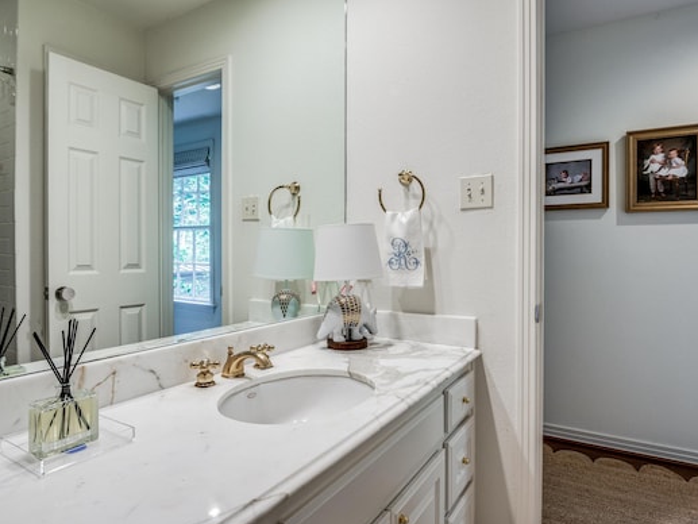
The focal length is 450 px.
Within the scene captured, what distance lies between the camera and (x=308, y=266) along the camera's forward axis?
167cm

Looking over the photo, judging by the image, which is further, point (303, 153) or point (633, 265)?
point (633, 265)

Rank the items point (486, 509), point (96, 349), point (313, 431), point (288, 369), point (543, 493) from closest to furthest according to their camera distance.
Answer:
point (313, 431)
point (96, 349)
point (288, 369)
point (486, 509)
point (543, 493)

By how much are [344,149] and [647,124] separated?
1.70 metres

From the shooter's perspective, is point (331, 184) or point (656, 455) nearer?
point (331, 184)

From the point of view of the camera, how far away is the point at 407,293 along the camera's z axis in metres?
1.62

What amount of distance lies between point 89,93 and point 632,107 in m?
2.53

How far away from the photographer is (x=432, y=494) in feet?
3.62

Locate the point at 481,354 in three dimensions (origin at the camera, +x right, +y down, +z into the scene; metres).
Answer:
(0.44, 0.30, 1.47)

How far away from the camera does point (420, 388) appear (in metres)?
1.05

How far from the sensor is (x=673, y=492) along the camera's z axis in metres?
2.01

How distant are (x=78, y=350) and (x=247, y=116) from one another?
87 centimetres

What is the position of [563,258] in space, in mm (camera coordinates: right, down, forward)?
(1240, -19, 2587)

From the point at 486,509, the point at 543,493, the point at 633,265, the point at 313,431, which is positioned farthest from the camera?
the point at 633,265

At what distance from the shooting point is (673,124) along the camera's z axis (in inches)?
89.4

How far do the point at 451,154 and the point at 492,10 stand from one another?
0.47 m

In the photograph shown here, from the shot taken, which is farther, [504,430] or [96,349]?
[504,430]

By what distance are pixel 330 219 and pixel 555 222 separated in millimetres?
1547

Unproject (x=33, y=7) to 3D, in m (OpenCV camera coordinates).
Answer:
(-0.60, -0.48, 0.86)

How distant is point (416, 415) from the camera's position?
1022 millimetres

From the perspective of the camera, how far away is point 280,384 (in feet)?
3.96

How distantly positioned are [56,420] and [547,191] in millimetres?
2603

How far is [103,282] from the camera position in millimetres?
983
